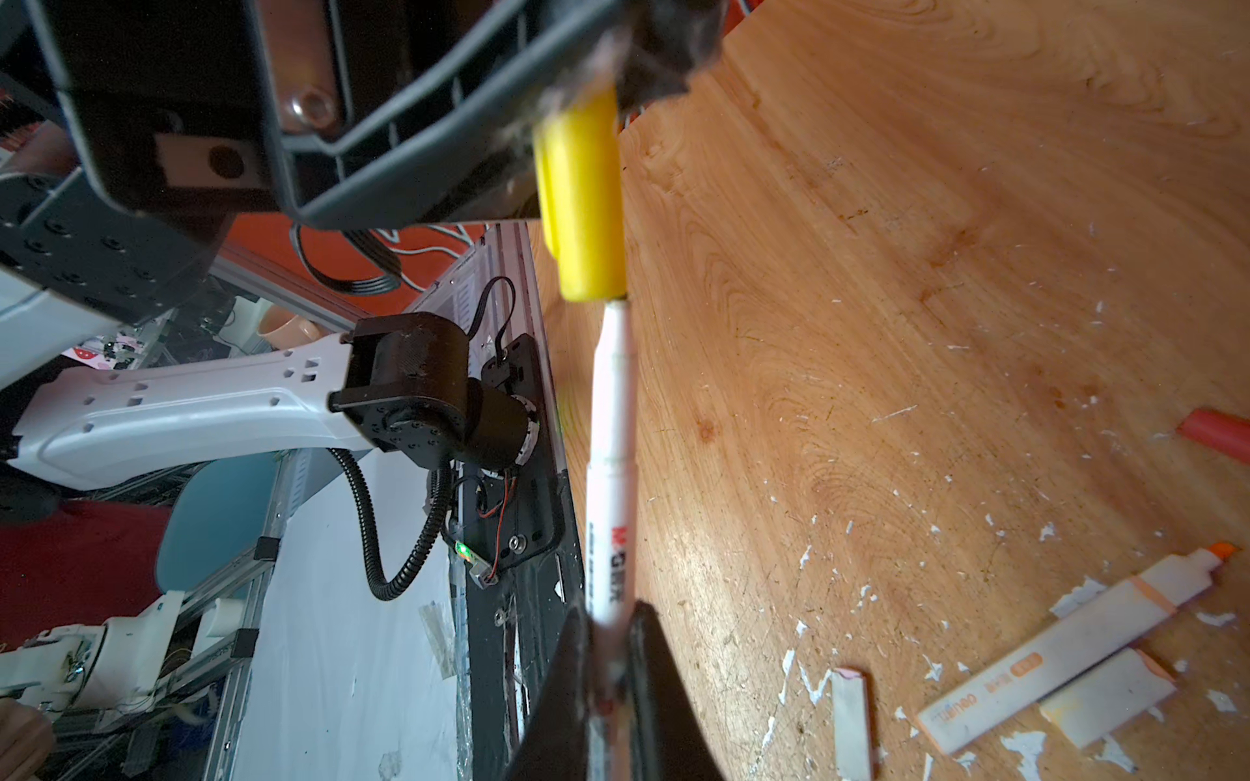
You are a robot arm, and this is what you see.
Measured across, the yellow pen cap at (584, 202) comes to 1.2 centimeters.
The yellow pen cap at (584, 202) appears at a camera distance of 6.4 centimeters.
